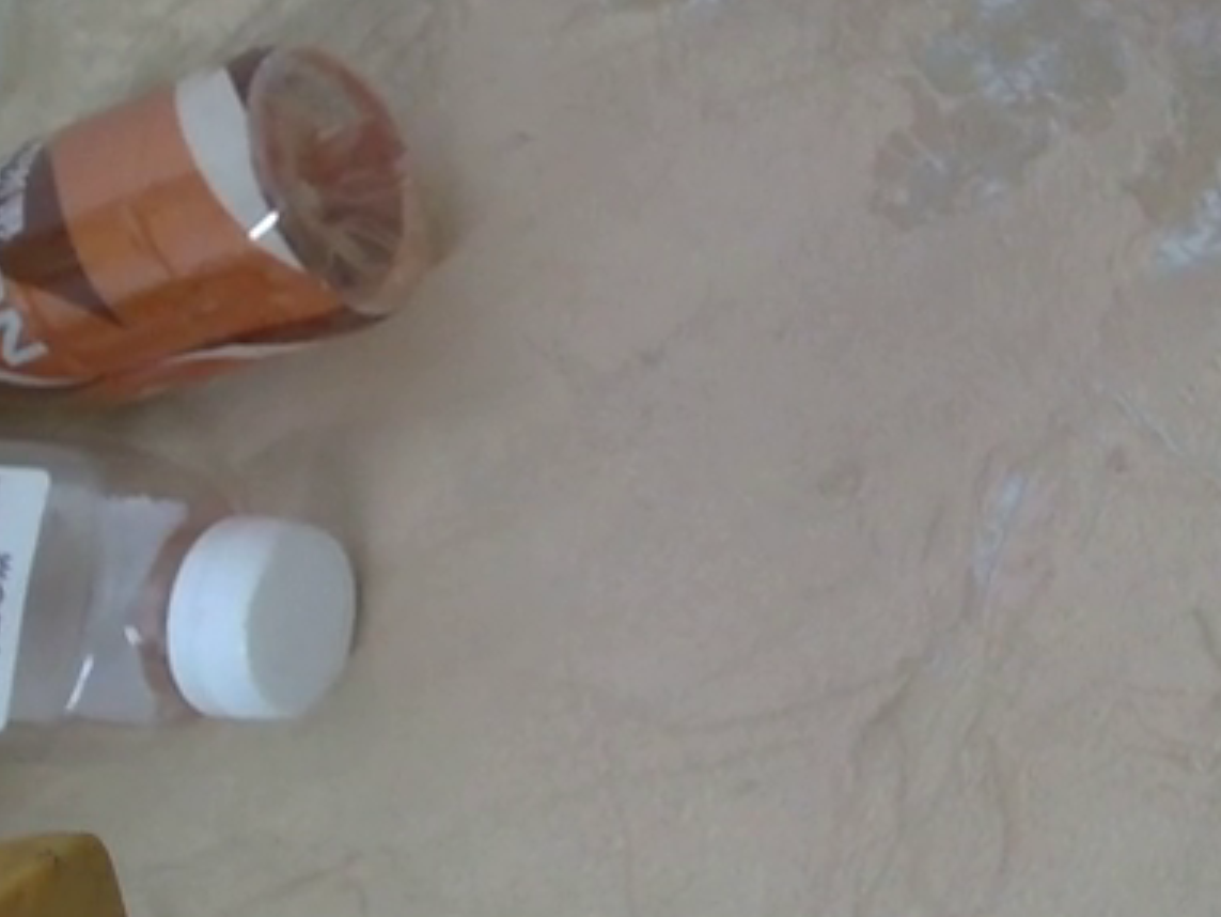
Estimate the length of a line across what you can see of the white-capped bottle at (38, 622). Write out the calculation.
Real size ≈ 5.5 cm
Edges: (38, 447), (38, 723)
Size in pixels = 723 - 447 = 276 px
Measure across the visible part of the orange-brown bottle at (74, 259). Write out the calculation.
Real size ≈ 5.4 cm
Edges: (35, 141), (121, 400)
Size in pixels = √((121 - 35)² + (400 - 141)²) = 273 px
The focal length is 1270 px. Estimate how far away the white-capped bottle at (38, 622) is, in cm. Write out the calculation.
Depth = focal length × real size / size in pixels = 1270 × 5.5 / 276 = 25.3 cm
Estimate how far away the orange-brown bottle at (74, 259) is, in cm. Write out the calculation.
Depth = focal length × real size / size in pixels = 1270 × 5.4 / 273 = 25.1 cm
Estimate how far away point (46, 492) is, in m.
0.251
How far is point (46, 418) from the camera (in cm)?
28.3
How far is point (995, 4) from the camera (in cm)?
26.8
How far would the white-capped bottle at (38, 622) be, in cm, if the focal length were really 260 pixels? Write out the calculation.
Depth = focal length × real size / size in pixels = 260 × 5.5 / 276 = 5.2 cm
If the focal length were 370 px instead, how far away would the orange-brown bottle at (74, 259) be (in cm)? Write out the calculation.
Depth = focal length × real size / size in pixels = 370 × 5.4 / 273 = 7.3 cm
